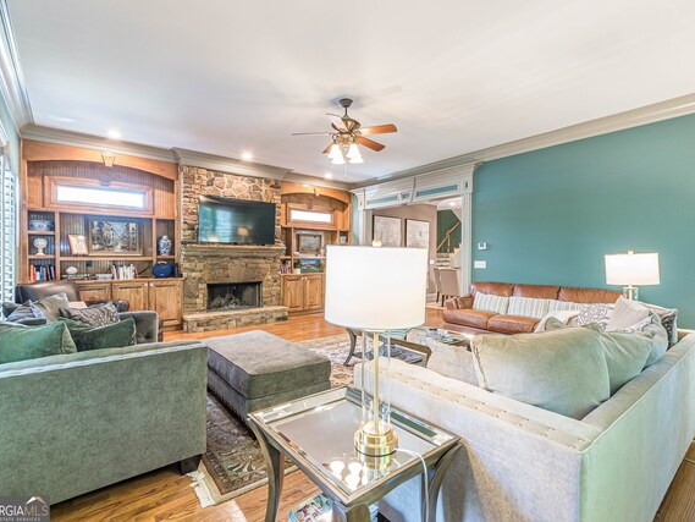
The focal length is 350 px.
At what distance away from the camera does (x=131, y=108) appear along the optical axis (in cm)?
399

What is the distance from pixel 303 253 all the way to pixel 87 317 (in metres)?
4.79

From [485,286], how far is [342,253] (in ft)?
14.8

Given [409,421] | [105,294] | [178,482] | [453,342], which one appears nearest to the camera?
[409,421]

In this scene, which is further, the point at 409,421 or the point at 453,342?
the point at 453,342

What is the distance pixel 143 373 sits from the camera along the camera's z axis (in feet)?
5.80

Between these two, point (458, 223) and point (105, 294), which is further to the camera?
point (458, 223)

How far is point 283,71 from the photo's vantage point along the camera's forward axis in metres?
3.09

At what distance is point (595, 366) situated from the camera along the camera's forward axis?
4.03 feet

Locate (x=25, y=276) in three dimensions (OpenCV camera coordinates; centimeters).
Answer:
(-418, 21, 473)

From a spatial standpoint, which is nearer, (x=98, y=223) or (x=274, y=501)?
(x=274, y=501)

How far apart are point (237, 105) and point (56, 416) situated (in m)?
3.25

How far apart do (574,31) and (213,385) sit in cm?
386

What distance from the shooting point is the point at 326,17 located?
7.84 feet

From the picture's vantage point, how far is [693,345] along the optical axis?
1916 millimetres

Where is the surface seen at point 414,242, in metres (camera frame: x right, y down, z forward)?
(1.74, -0.47, 8.85)

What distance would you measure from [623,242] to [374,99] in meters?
3.34

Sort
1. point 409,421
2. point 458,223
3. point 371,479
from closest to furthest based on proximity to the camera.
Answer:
point 371,479, point 409,421, point 458,223

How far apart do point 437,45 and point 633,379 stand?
8.26 ft

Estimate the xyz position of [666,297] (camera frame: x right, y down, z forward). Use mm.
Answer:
(3509, 402, 3675)

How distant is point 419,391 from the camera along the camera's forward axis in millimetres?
1350

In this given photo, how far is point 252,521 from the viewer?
165cm

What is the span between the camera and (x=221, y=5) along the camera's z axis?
231 cm
